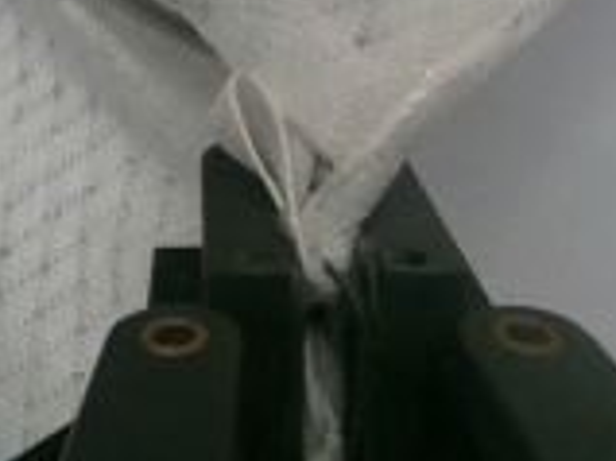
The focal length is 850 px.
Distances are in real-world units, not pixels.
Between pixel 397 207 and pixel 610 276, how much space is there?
0.212 feet

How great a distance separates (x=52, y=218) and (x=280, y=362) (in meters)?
0.07

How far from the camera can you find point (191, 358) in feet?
0.23

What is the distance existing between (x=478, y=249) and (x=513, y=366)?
7.4 cm

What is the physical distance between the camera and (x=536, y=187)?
0.14 metres

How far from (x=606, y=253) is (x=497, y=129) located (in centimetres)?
2.7

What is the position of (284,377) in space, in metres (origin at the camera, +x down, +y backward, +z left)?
(0.013, -0.078, 0.002)

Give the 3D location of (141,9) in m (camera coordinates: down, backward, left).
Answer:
(-0.038, -0.140, 0.028)

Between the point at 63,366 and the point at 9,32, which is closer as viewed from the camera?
the point at 63,366

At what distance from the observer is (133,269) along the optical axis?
0.13m

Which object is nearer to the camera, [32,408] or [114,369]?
[114,369]

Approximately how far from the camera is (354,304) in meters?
0.08

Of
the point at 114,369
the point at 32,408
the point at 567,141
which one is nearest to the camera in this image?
the point at 114,369

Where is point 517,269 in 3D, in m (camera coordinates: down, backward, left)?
(0.006, -0.141, -0.033)

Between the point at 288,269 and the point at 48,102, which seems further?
the point at 48,102

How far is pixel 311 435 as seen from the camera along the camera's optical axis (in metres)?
0.09

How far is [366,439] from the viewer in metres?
0.08

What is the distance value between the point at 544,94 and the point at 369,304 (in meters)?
0.08

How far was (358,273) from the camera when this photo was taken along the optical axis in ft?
0.27

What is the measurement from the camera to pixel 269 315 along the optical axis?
7.7 cm

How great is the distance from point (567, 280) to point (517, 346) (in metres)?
0.07

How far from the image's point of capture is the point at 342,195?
0.09 meters

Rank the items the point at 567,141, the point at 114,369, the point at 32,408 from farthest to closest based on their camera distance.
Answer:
the point at 567,141, the point at 32,408, the point at 114,369
